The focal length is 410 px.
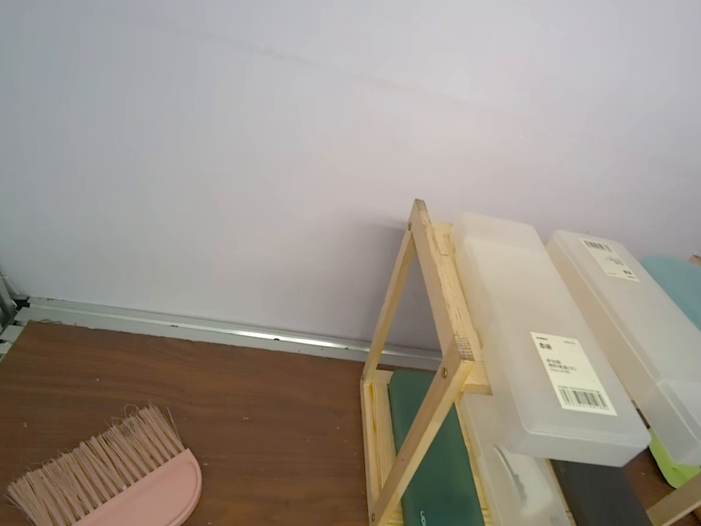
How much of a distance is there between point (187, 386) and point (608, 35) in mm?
519

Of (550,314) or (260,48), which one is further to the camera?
(260,48)

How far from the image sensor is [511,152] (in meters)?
0.438

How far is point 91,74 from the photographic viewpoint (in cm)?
40.4

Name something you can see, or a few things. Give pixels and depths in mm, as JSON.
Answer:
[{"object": "pink brush", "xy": [128, 512], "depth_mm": 336}]

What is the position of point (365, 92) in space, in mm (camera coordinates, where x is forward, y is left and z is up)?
(409, -16, 143)

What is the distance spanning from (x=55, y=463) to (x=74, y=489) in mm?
32

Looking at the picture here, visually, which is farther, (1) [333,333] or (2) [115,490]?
(1) [333,333]

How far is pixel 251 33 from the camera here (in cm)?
38.6

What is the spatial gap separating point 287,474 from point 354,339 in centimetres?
21.2

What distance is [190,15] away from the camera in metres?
0.380

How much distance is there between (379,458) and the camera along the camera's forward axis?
0.399 metres

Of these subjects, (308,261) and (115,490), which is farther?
(308,261)

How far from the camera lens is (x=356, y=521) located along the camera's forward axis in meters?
0.367

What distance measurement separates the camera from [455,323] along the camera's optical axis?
248 mm

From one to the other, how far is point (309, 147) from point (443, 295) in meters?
0.233

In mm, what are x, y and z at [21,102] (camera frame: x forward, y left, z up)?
(416, 295, 131)

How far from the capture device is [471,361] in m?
0.226
